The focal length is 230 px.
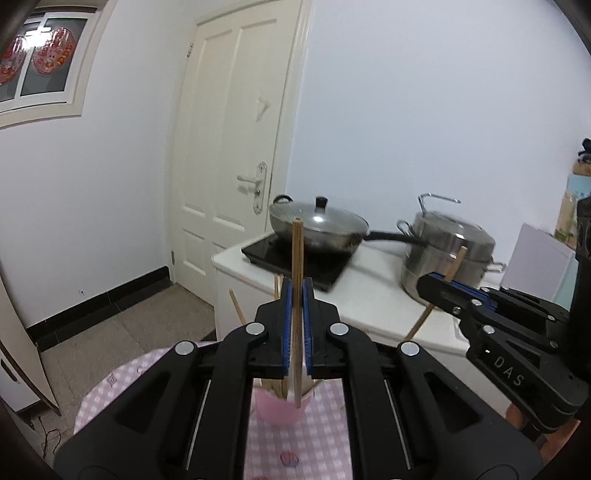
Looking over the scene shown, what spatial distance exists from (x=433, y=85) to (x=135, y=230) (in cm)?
186.9

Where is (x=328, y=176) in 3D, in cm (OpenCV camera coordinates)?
(12.7, -21.0, 92.2)

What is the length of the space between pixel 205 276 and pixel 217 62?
1366 millimetres

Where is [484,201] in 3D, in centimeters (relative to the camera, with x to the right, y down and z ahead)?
(72.1, -10.0, 65.9)

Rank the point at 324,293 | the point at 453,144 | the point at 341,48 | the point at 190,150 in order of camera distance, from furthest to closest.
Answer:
the point at 190,150 → the point at 341,48 → the point at 453,144 → the point at 324,293

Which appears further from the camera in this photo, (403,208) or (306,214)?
(403,208)

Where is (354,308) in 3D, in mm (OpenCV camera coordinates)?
(134, 194, 509)

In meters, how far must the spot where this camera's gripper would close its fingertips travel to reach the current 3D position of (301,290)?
0.018

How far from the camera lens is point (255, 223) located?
1.140 m

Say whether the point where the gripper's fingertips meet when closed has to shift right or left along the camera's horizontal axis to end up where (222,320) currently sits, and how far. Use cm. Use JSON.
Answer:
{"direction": "left", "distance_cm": 24.7}

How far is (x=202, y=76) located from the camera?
1089 millimetres

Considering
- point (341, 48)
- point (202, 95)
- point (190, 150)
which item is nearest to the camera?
point (341, 48)

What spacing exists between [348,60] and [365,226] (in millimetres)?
705

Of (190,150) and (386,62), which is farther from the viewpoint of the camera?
(190,150)

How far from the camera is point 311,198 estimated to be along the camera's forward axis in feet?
3.208

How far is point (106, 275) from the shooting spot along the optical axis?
112.6cm

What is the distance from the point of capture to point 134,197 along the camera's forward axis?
1.236 m

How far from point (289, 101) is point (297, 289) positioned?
3.250ft

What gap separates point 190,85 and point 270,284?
1.360 metres

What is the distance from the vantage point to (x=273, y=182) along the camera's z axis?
1.035 meters

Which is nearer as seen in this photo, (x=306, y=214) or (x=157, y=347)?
(x=306, y=214)

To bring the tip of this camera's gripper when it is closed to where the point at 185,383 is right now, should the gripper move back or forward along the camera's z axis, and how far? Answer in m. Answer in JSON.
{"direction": "back", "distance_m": 0.080}

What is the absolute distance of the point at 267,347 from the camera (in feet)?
0.236

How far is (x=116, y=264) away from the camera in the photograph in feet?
3.912

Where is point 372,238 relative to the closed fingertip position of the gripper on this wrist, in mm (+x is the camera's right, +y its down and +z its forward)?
(191, -7, 435)

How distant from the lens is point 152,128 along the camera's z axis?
119.9 centimetres

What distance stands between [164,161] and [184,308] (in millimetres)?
1046
